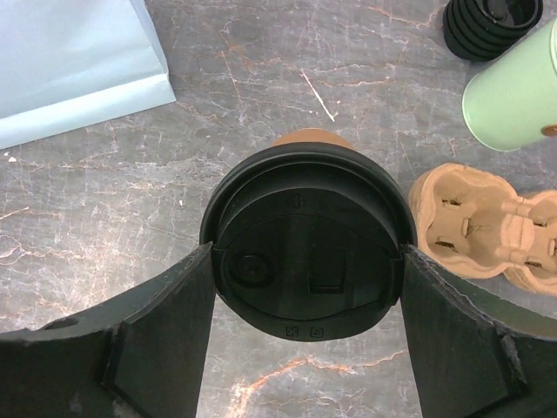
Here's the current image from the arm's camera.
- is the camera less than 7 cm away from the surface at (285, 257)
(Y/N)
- N
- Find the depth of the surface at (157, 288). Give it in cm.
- 10.1 cm or so.
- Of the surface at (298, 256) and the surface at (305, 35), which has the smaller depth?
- It's the surface at (298, 256).
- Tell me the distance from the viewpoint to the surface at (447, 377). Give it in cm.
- Depth: 9.0 cm.
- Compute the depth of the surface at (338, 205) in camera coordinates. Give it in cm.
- Approximately 12.9 cm.
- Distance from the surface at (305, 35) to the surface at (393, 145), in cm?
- 16.1 cm
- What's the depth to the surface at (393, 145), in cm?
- Roughly 42.3 cm from the viewpoint.
